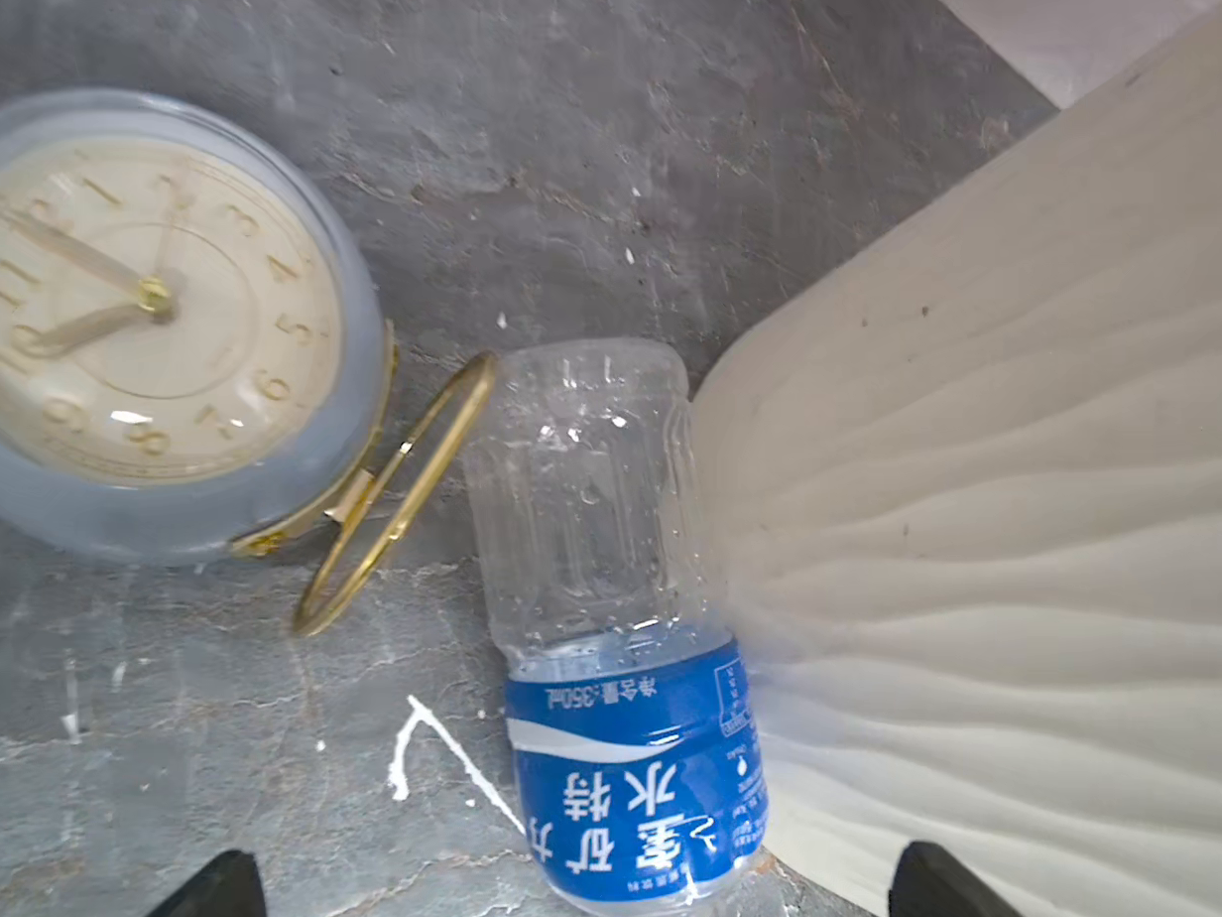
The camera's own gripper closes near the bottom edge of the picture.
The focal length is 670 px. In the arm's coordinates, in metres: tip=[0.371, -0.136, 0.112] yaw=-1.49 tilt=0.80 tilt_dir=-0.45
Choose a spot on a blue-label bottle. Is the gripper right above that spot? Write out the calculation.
Blue-label bottle: at (625, 692)
Where the gripper would land: (405, 786)
Offset right in the picture: about 0.032 m
Offset up in the picture: about 0.024 m
Picture right, in the arm's axes = (cos(yaw), sin(yaw)) = (cos(-1.49), sin(-1.49)) = (0.081, -0.997)
Picture up, in the arm's axes = (-sin(yaw), cos(yaw)) = (0.997, 0.081)
Move = offset right * picture right + offset up * picture up = 0.032 * (0.081, -0.997) + 0.024 * (0.997, 0.081) = (0.027, -0.030) m
Goal = tip + move = (0.371, -0.136) + (0.027, -0.030) = (0.398, -0.166) m
Distance to move = sqrt(0.027^2 + (-0.030)^2) = 0.040 m
Lined up (within 0.02 m)? 0.040 >= 0.02, so no
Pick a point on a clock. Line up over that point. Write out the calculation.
Clock: at (124, 310)
Where the gripper would land: (405, 786)
Offset right in the picture: about -0.069 m
Offset up in the picture: about 0.092 m
Picture right, in the arm's axes = (cos(yaw), sin(yaw)) = (cos(-1.49), sin(-1.49)) = (0.081, -0.997)
Picture up, in the arm's axes = (-sin(yaw), cos(yaw)) = (0.997, 0.081)
Move = offset right * picture right + offset up * picture up = -0.069 * (0.081, -0.997) + 0.092 * (0.997, 0.081) = (0.086, 0.076) m
Goal = tip + move = (0.371, -0.136) + (0.086, 0.076) = (0.457, -0.060) m
Distance to move = sqrt(0.086^2 + 0.076^2) = 0.115 m
Lined up to begin with (within 0.02 m)? 0.115 >= 0.02, so no
